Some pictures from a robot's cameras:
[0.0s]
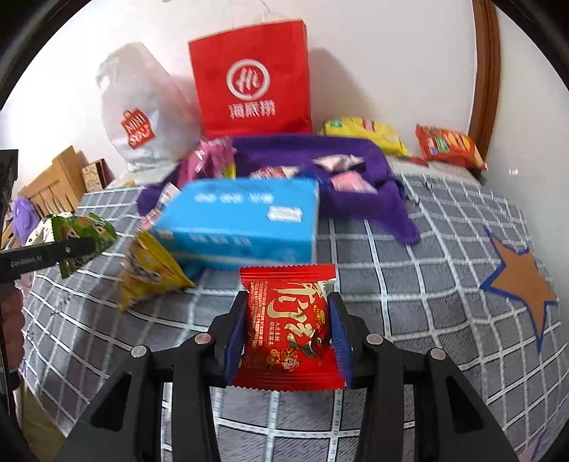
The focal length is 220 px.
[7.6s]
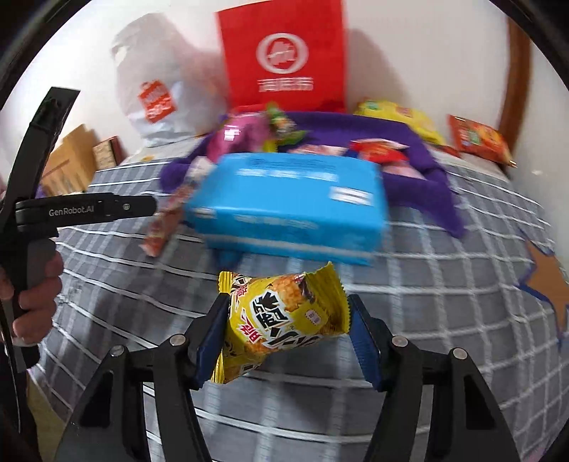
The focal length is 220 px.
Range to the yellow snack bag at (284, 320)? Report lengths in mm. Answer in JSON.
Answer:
{"value_mm": 88}
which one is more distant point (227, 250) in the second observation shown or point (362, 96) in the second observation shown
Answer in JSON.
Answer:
{"value": "point (362, 96) in the second observation shown"}
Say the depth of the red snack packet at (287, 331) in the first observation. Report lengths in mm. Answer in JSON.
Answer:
{"value_mm": 93}
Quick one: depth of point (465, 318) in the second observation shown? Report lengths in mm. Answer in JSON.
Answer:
{"value_mm": 133}
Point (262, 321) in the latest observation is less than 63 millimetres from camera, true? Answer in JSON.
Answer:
{"value": false}
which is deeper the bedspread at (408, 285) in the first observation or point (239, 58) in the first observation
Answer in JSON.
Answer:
{"value": "point (239, 58) in the first observation"}
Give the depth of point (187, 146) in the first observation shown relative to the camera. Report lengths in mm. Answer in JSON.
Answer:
{"value_mm": 428}
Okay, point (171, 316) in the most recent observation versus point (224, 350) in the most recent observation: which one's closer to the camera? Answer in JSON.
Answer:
{"value": "point (224, 350) in the most recent observation"}
